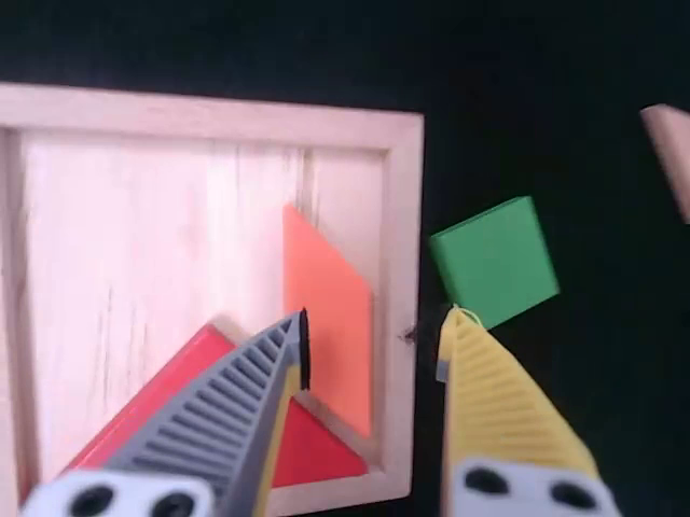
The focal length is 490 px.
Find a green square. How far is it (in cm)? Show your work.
Location: (492, 257)
Edge pixels: (446, 288), (544, 243)
Size in the image = √((544 − 446)² + (288 − 243)²) = 108 px
Physical size ≈ 3.7 cm
Depth = focal length × physical size ÷ size in the image = 490 × 3.7 ÷ 108 = 16.8 cm
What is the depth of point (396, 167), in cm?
15.6
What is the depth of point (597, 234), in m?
0.18
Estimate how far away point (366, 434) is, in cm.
15.8
